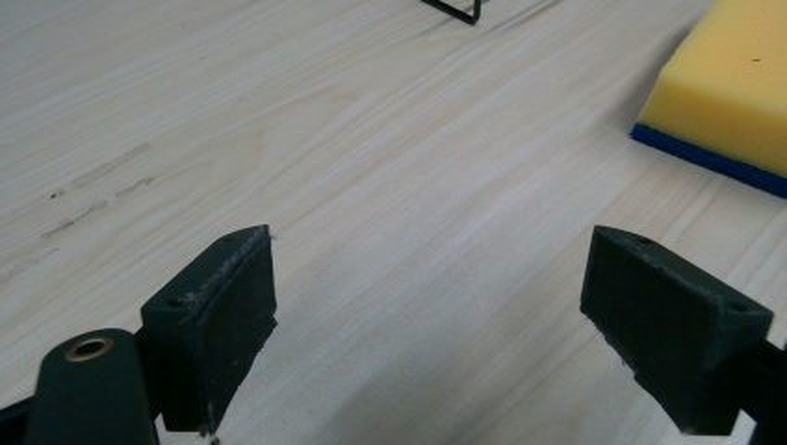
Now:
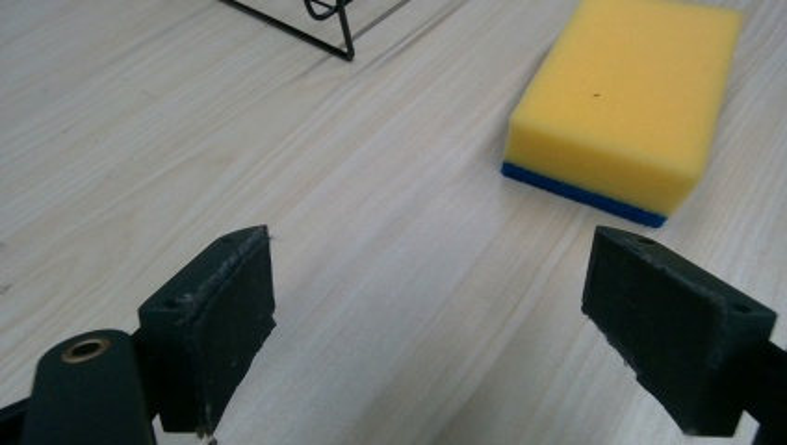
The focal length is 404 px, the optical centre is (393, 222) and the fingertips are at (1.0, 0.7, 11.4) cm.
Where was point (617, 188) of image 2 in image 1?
[767, 154]
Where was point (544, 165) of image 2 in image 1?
[685, 127]
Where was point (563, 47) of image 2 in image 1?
[717, 14]
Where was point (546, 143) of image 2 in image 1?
[696, 101]
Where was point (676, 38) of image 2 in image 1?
out of view
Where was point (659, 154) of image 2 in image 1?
out of view
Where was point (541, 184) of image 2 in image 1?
[673, 150]
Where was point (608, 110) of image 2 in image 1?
[768, 75]
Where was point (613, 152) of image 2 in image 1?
[775, 113]
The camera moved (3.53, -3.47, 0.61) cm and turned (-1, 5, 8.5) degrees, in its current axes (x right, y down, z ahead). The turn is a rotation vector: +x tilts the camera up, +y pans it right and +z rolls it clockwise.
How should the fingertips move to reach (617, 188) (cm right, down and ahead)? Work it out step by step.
Match in image 1: (767, 154)
Lens distortion: small
Without the rotation = (767, 154) rotated by (1, -5, -8.5) degrees = (694, 103)
Parallax in y = 103 - 188 = -85 px
Pixels from centre = 103 - 222 = -119 px
Depth = (focal length × move down - pixels from centre × move ahead) / parallax = (404 × (-3.47) - (-119) × 0.61) / (-85) = (-1401.88 - (-72.59)) / (-85) = -1329.29 / (-85) = 15.6 cm
Right of the camera = (x - centre x) × depth / focal length = (617 - 393) × 15.6 / 404 = 8.6 cm
Down from the camera = (y - centre y) × depth / focal length = (188 - 222) × 15.6 / 404 = -1.3 cm
Offset = (right, down, depth) - fingertips = (8.6, -1.3, 15.6) - (1.0, 0.7, 11.4) = (7.6, -2.0, 4.2) cm
Between the fingers? no
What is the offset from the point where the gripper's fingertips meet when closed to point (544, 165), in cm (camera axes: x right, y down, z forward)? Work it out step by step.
Match in image 1: (685, 127)
Lens distortion: small
Without the rotation = (685, 127) rotated by (1, -5, -8.5) degrees = (619, 87)
Parallax in y = 87 - 165 = -78 px
Pixels from centre = 87 - 222 = -135 px
Depth = (focal length × move down - pixels from centre × move ahead) / parallax = (404 × (-3.47) - (-135) × 0.61) / (-78) = (-1401.88 - (-82.35)) / (-78) = -1319.53 / (-78) = 16.9 cm
Right of the camera = (x - centre x) × depth / focal length = (544 - 393) × 16.9 / 404 = 6.3 cm
Down from the camera = (y - centre y) × depth / focal length = (165 - 222) × 16.9 / 404 = -2.4 cm
Offset = (right, down, depth) - fingertips = (6.3, -2.4, 16.9) - (1.0, 0.7, 11.4) = (5.3, -3.1, 5.5) cm
Between the fingers? no
